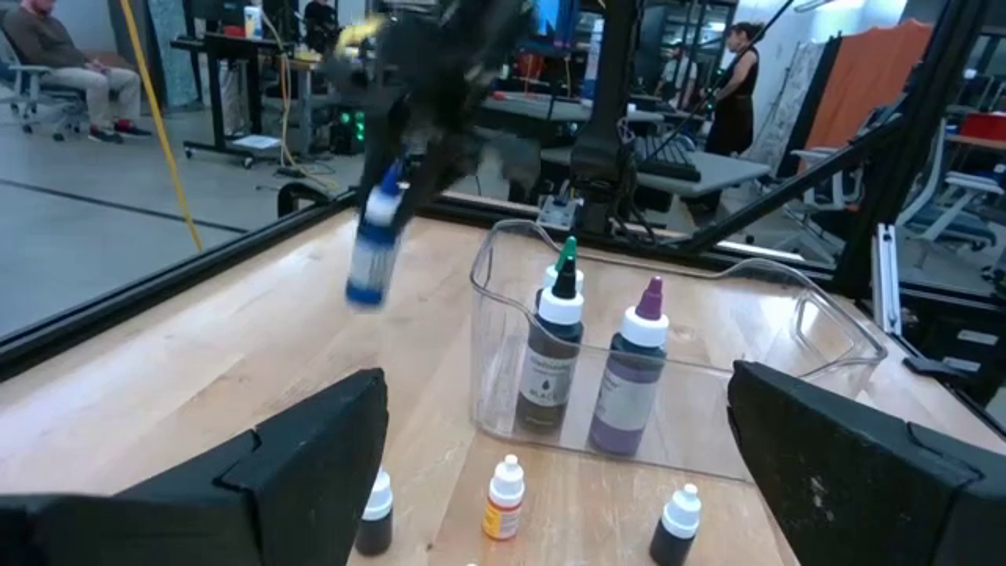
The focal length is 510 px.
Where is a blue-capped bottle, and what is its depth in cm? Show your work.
Location: (374, 244)
Endpoints: (357, 228), (396, 236)
Span in the image = √((396 − 357)² + (236 − 228)²) = 40 px
Actual span ≈ 2.9 cm
Distance = focal length × actual span ÷ span in the image = 510 × 2.9 ÷ 40 = 37.0 cm
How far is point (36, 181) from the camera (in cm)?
306.6
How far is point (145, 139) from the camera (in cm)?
435.5
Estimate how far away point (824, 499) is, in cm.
7.8
